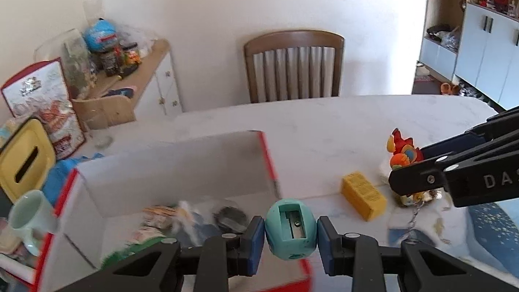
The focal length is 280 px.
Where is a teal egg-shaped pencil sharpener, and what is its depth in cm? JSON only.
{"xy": [291, 234], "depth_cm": 14.0}
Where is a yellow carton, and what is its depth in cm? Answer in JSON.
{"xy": [363, 195], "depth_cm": 36.6}
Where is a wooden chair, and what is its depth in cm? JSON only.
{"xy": [295, 67], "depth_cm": 121.3}
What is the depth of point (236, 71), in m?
1.219
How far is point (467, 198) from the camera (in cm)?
10.2
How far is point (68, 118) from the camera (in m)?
0.463
